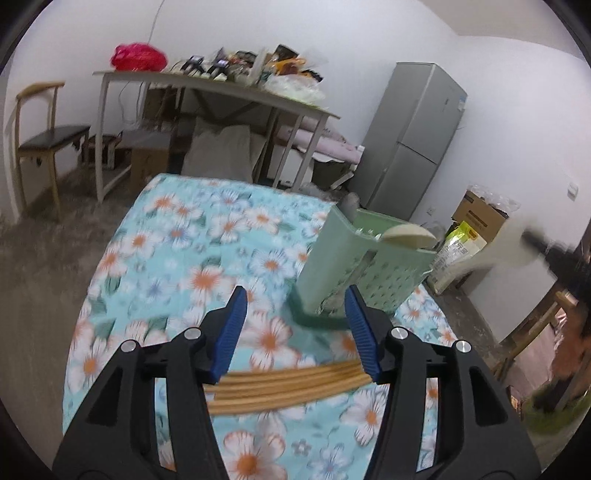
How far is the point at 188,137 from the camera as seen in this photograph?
1.274m

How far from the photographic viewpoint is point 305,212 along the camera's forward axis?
0.458 metres

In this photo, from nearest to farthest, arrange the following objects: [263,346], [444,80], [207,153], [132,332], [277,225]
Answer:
[132,332], [263,346], [277,225], [207,153], [444,80]

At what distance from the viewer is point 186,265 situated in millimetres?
263

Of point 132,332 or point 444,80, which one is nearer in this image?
point 132,332

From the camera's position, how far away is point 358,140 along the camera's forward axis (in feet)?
7.411

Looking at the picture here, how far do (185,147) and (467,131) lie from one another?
249.1 centimetres

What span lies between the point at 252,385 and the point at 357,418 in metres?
0.116

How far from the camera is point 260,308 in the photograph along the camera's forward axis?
0.812 feet

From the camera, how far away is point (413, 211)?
2.246m

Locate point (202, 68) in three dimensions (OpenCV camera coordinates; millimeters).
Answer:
(-589, -1039, 1048)

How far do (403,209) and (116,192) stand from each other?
249.9cm

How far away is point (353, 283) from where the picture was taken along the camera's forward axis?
0.756 feet

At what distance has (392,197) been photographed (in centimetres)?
207.4

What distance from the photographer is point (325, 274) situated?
23.1 centimetres

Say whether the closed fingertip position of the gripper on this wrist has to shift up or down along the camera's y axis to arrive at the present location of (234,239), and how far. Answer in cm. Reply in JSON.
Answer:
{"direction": "up", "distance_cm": 2.9}

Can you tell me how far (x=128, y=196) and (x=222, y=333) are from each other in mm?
1402

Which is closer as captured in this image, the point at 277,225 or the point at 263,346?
the point at 263,346

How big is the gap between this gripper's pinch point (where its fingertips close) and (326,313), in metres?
0.144

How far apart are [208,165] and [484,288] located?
2.306 meters

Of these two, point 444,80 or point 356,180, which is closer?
point 444,80

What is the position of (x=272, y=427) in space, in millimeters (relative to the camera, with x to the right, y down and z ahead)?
(-22, 169, 146)

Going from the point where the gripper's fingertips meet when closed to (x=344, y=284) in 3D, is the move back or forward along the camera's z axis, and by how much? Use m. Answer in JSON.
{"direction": "forward", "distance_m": 0.099}

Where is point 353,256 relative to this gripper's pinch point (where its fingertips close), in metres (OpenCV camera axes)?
(0.053, -0.014, 0.078)

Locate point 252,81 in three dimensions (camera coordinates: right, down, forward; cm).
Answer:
(-23.2, -79.8, 96.6)

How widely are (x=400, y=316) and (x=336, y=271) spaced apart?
0.198 m

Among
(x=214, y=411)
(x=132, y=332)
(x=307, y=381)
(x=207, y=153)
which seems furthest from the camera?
(x=207, y=153)
